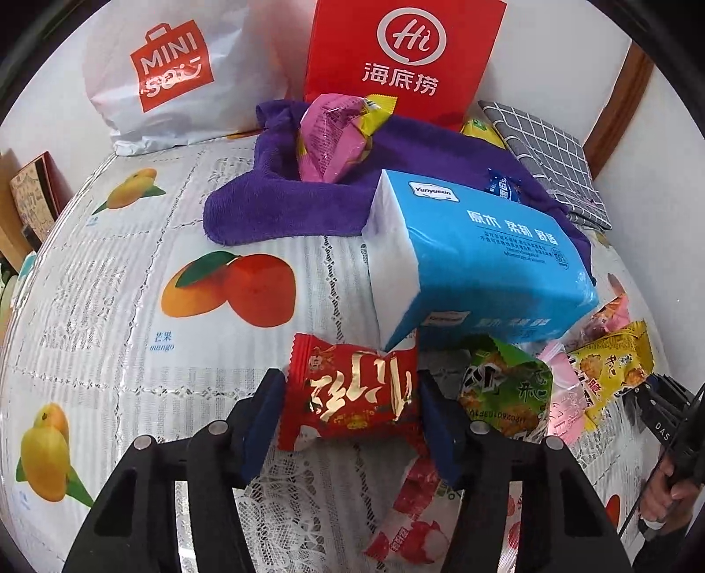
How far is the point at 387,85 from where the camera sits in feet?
0.816

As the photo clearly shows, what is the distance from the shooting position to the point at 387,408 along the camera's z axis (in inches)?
3.78

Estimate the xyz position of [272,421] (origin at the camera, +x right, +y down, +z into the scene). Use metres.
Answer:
(-0.027, 0.042, 0.091)

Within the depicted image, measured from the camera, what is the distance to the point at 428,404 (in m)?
0.091

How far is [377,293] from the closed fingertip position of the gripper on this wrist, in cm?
5.0

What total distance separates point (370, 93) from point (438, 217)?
0.262 meters

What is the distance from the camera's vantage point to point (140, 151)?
22.0 cm

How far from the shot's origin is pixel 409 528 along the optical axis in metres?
0.081

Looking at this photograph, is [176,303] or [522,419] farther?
[176,303]

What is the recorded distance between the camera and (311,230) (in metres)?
0.176

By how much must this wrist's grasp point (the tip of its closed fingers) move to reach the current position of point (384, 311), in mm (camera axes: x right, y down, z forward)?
(20, -32, 10)

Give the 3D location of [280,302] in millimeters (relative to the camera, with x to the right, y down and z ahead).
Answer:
(-37, -2, 148)

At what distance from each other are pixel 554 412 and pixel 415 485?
0.324 feet

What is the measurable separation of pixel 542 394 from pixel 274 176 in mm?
184

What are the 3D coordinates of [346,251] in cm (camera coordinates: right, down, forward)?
(-0.1, -3.6, 17.7)

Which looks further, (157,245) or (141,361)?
(157,245)

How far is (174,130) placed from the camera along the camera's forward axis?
219mm

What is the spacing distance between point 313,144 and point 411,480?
23.4 cm

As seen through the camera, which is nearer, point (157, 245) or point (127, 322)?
point (127, 322)

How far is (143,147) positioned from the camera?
21.8 cm

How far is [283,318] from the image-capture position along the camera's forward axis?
143 mm

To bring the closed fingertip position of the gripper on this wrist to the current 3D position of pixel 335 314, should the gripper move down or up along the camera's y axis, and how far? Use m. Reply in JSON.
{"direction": "up", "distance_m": 0.030}

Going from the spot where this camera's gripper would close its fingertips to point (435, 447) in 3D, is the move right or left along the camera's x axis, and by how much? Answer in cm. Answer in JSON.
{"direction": "right", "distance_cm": 3.0}

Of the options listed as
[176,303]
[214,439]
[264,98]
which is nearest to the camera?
[214,439]

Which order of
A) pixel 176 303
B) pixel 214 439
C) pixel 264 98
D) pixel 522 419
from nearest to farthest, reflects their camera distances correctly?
1. pixel 214 439
2. pixel 522 419
3. pixel 176 303
4. pixel 264 98

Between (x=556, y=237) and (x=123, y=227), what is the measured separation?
0.328 metres

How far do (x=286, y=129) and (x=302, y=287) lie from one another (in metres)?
0.152
